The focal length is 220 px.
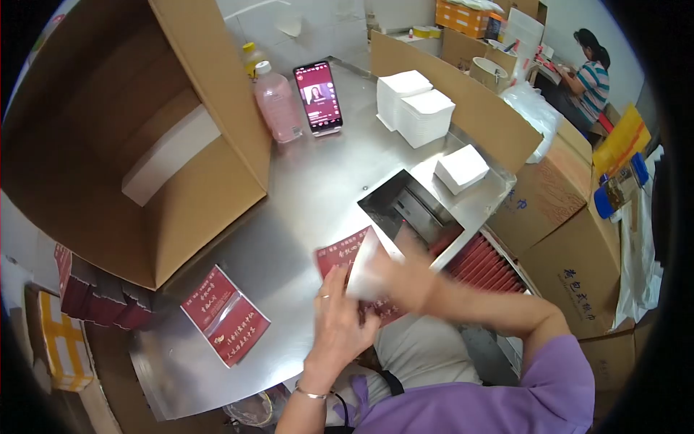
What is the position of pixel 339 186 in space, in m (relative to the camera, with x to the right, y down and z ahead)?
(0.016, -0.048, 0.436)

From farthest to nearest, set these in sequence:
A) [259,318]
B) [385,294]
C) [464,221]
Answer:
[464,221]
[259,318]
[385,294]

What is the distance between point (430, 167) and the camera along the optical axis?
43.0 centimetres

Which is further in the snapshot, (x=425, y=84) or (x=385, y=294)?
(x=425, y=84)

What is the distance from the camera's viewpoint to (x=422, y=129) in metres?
0.40

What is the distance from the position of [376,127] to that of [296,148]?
20.0 centimetres

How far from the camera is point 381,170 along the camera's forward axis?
43.8 cm

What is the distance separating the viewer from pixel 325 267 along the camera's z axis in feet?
1.19

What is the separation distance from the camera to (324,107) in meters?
0.46

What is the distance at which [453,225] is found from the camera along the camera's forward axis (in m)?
0.42

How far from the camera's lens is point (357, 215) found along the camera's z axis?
40.0 cm

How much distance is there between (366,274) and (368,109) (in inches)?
16.92

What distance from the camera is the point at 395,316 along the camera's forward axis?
0.31m

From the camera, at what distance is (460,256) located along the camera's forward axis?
1.333 ft

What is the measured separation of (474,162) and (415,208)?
21.7cm

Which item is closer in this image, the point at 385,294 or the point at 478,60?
the point at 385,294

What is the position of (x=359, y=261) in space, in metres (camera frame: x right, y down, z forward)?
(0.037, 0.067, 0.289)

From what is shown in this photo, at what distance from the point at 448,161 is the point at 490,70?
0.976 feet

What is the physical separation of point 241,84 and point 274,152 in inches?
8.08

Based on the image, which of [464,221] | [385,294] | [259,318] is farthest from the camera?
[464,221]

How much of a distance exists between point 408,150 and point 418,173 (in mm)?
65

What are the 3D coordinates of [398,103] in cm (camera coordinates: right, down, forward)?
(13.6, -22.0, 40.4)
